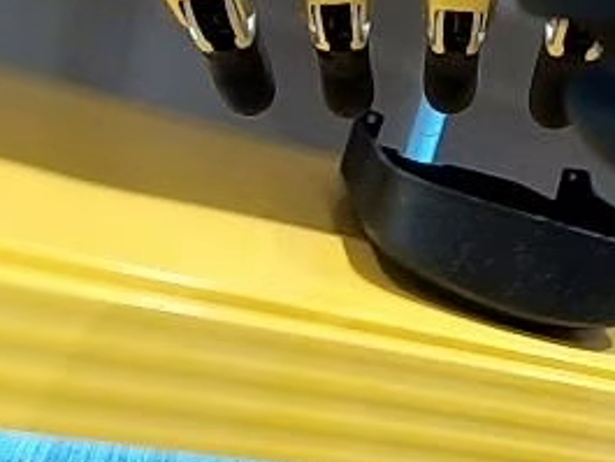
<question>How far does point x=606, y=152 lie from the point of view of this shot?
Options: 6.3 centimetres | 9.6 centimetres | 14.8 centimetres</question>
<answer>6.3 centimetres</answer>
<question>does point x=500, y=240 exceed 10 centimetres in distance from the camera
Options: Yes | No</question>
<answer>Yes</answer>
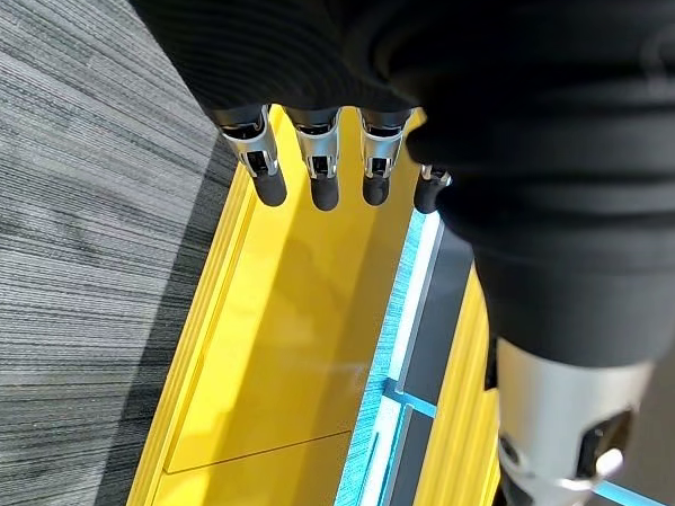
<question>How far does point x=180, y=129 lie from the point of view of this shot?
Options: 61.7 centimetres | 116.1 centimetres</question>
<answer>61.7 centimetres</answer>
<question>does point x=46, y=178 exceed 22 centimetres in distance from the camera
Options: Yes | No</question>
<answer>Yes</answer>
